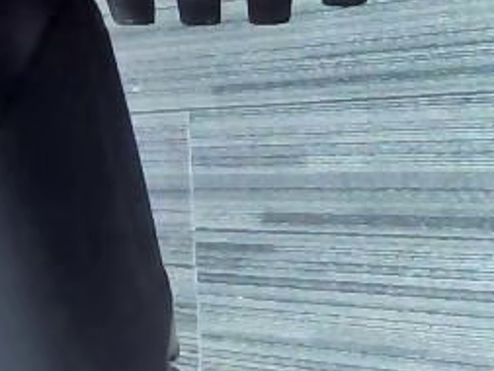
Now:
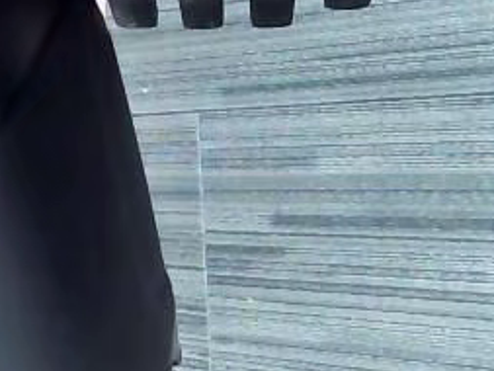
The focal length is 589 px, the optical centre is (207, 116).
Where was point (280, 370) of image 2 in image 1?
[269, 367]
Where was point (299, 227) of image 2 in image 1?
[289, 225]
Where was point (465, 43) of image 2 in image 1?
[453, 43]
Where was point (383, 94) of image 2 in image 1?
[373, 93]
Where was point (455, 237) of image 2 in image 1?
[443, 235]
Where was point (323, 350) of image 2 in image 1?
[312, 347]
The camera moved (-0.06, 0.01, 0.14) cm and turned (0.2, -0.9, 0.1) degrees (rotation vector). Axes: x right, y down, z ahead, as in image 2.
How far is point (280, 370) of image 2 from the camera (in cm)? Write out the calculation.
Match in image 1: (269, 367)
Lens distortion: small
Corrected for the turn = (269, 367) rotated by (-0.2, 0.9, -0.1) degrees = (279, 370)
Shift in x = 279 - 280 = -1 px, too small to triangulate
Depth by eye ~ 64.1 cm
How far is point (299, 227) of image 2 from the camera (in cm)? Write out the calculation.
Match in image 1: (289, 225)
Lens distortion: small
Corrected for the turn = (289, 225) rotated by (-0.2, 0.9, -0.1) degrees = (299, 227)
Shift in x = 299 - 299 = 0 px, too small to triangulate
Depth by eye ~ 63.0 cm
